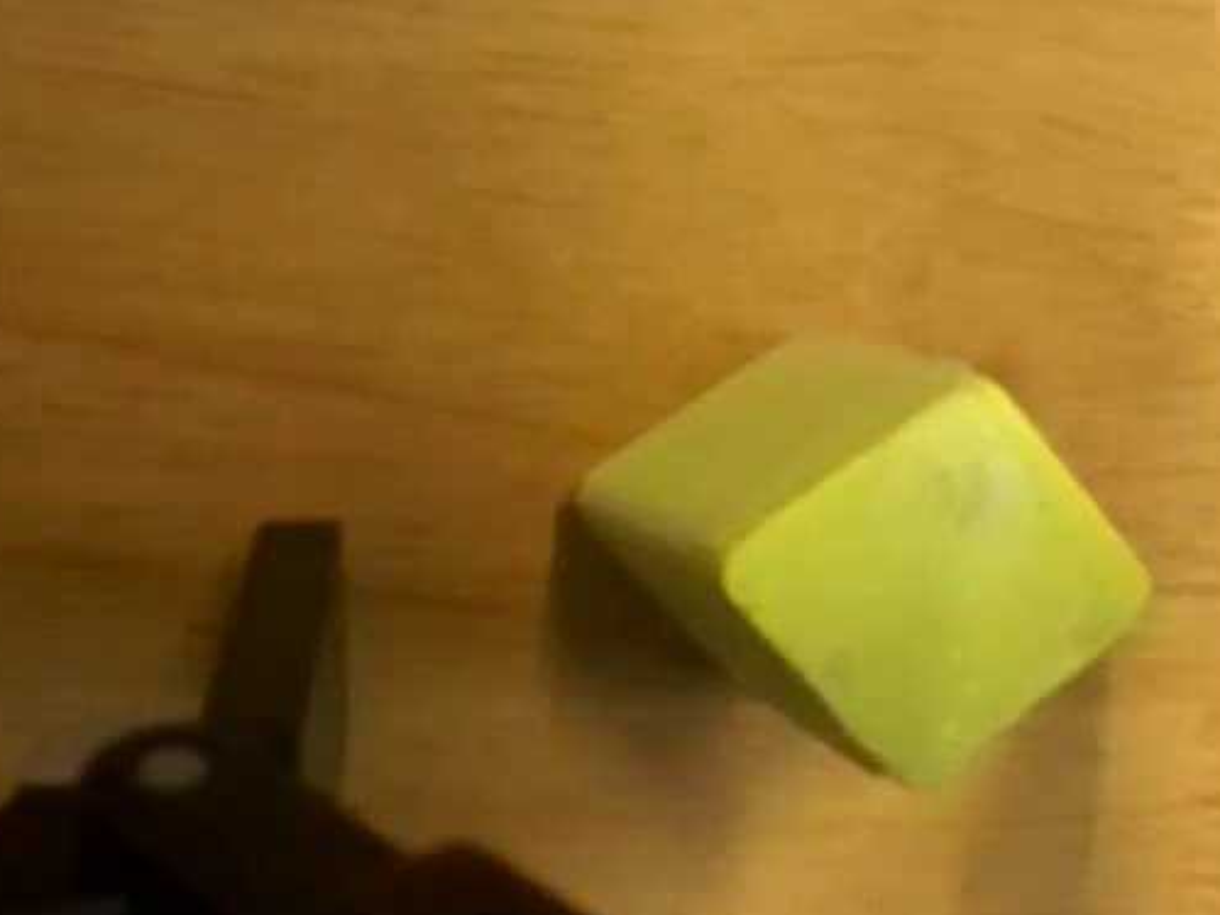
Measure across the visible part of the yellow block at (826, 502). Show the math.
Actual size ≈ 3.9 cm
Opposite edges: (728, 377), (1003, 727)
Apparent size = √((1003 − 728)² + (727 − 377)²) = 445 px
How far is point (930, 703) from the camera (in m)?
0.142
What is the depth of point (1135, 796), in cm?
18.3
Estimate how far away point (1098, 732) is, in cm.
18.1
